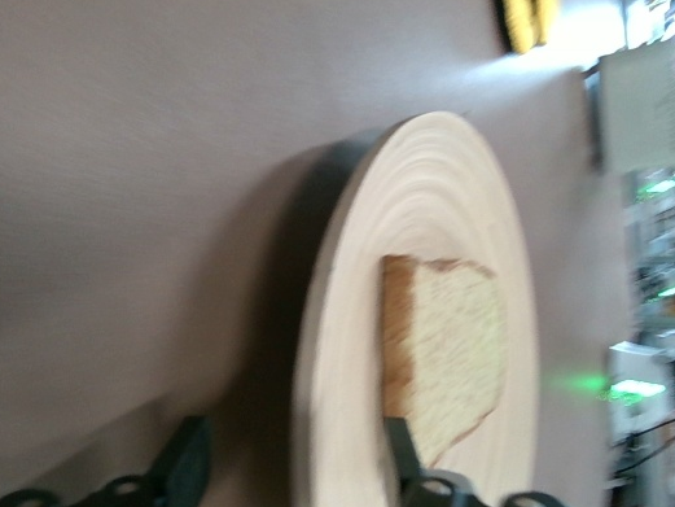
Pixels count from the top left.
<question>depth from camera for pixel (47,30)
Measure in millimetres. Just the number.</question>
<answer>144</answer>
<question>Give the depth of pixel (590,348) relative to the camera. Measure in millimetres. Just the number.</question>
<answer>931</answer>
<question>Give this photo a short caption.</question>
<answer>Robot gripper reaching for bread on a plate</answer>
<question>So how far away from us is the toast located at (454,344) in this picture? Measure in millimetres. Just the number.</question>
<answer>297</answer>
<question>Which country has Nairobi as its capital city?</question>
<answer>Kenya</answer>
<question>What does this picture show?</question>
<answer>A slice of bread sits on a round, pale wooden-looking plate on a brownish surface, with dark gripper fingers at the bottom edge and a blurry, cluttered background with green lights on the right.</answer>
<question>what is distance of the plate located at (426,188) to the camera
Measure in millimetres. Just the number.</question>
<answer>286</answer>
